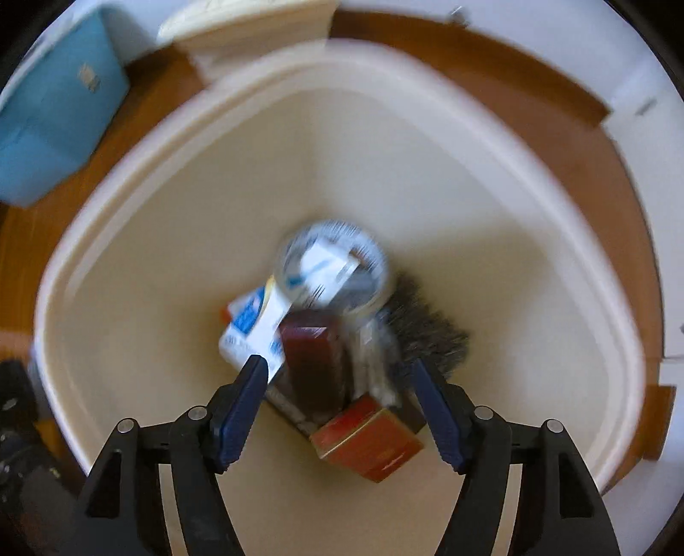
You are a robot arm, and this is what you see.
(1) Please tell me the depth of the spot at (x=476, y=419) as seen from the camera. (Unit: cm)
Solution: approx. 7.7 cm
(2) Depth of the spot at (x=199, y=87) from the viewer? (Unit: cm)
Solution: approx. 40.9 cm
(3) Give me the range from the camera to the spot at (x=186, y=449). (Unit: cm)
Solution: approx. 5.9 cm
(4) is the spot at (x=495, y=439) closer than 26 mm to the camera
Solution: no
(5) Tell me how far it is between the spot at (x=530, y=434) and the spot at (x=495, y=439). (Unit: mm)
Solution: approx. 23 mm
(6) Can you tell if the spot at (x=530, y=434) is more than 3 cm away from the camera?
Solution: yes
